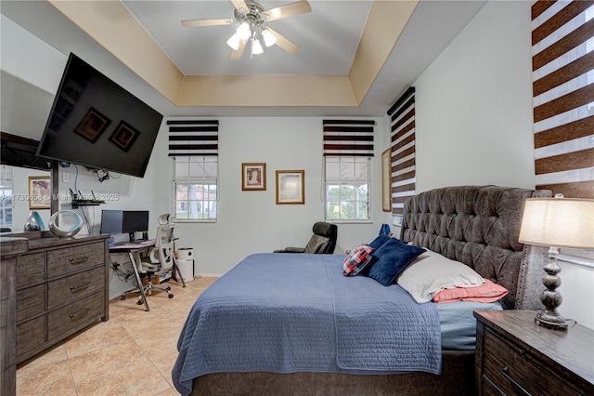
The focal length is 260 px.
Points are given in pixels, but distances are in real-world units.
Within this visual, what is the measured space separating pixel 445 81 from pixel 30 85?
3832mm

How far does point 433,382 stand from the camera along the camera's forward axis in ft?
4.58

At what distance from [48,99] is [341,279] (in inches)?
127

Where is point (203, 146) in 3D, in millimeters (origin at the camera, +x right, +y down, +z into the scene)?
(-1552, -857, 4359)

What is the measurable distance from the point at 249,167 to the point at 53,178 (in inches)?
95.5

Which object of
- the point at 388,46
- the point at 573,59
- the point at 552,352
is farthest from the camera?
the point at 388,46

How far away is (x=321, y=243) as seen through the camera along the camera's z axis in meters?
3.50

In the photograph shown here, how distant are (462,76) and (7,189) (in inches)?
154

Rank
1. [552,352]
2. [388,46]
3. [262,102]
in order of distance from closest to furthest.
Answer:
[552,352] → [388,46] → [262,102]

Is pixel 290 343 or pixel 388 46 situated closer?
pixel 290 343

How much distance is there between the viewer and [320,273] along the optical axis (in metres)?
2.04

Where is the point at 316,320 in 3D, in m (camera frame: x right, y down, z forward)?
(0.10, 0.64, 1.38)

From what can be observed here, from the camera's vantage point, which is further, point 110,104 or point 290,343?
point 110,104

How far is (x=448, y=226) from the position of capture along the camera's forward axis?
2059mm

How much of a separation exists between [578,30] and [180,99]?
4.11 m

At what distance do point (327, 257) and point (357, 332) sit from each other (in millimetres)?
1299

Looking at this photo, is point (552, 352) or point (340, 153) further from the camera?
point (340, 153)

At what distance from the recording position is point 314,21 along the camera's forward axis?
2.73 meters

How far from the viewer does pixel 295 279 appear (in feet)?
6.09

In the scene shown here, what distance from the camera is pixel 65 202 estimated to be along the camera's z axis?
2.78 metres

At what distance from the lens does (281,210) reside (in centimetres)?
438

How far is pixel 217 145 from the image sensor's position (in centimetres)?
436

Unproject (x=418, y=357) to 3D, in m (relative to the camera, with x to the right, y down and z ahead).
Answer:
(0.63, 0.83, 1.36)
